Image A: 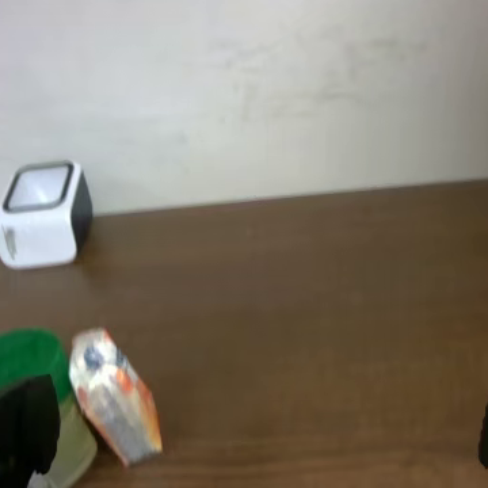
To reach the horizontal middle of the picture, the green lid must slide right.
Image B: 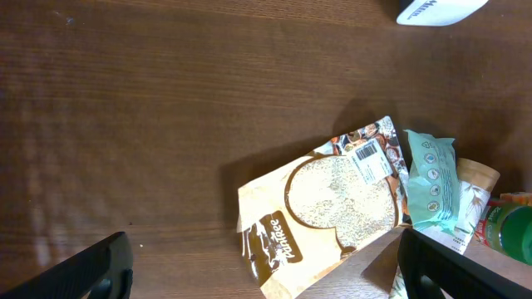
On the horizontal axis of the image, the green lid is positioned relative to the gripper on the right.
